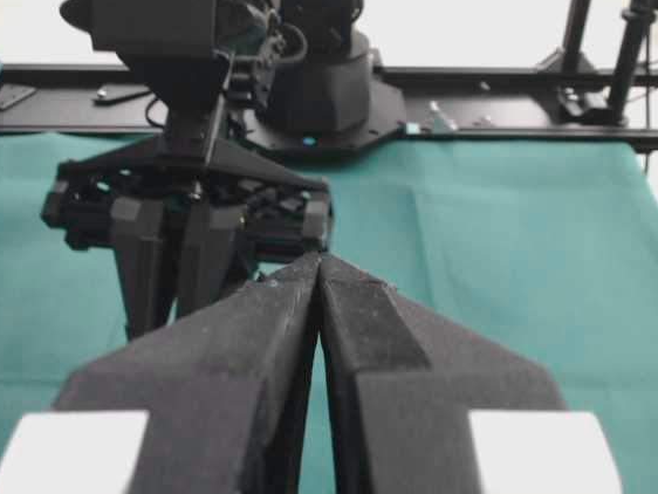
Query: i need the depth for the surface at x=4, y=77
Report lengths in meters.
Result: About 0.754 m.
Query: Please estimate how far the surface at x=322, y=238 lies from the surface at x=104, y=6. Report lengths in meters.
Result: Best guess: 0.124 m.
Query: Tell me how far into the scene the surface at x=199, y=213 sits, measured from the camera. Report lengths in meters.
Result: Estimated at 0.301 m.
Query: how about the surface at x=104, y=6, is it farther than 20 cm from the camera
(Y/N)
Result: Y
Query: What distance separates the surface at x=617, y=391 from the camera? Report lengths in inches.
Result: 18.9 in or so.
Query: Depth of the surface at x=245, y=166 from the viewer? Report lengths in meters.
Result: Roughly 0.320 m from the viewpoint.
